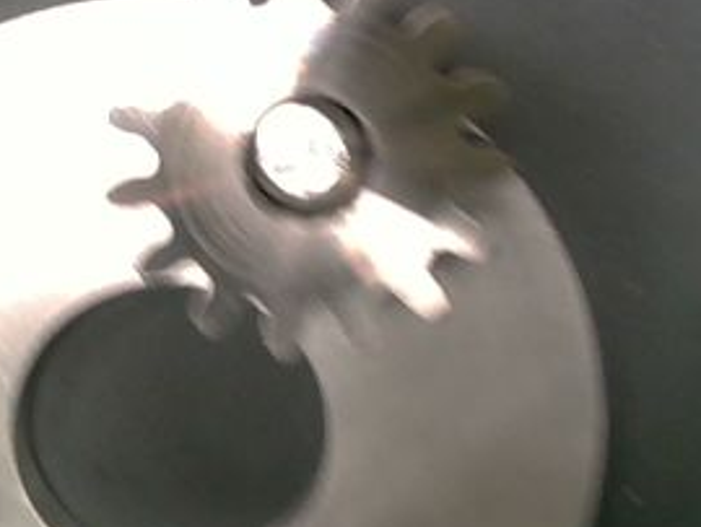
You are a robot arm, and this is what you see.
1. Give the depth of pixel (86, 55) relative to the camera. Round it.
Around 0.15 m.
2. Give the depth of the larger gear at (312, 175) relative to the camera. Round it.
Around 0.12 m.
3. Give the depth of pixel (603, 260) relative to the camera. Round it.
Around 0.16 m.
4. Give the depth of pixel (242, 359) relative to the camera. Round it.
Around 0.16 m.
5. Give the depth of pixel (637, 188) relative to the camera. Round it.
Around 0.16 m.
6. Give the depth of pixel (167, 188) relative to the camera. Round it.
Around 0.12 m.
